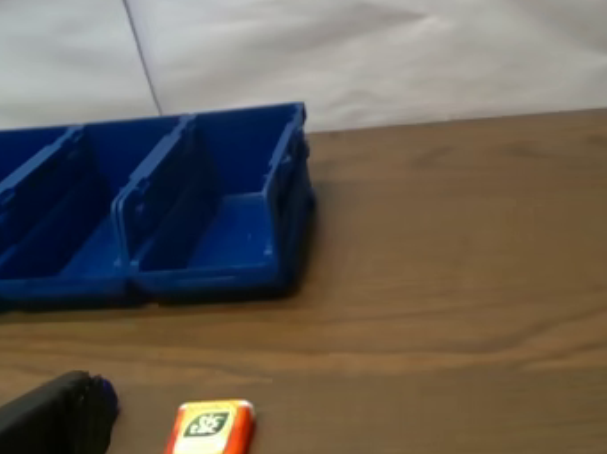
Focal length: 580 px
Q1. How far do the fingertips need to slide left or right to match up with the blue tray at (121, 210) (inches)?
A1. Left 6.7 inches

Q2. How far past the fingertips, in the pointing direction, is the blue tray at (121, 210) (inches)?
A2. Approximately 9.5 inches

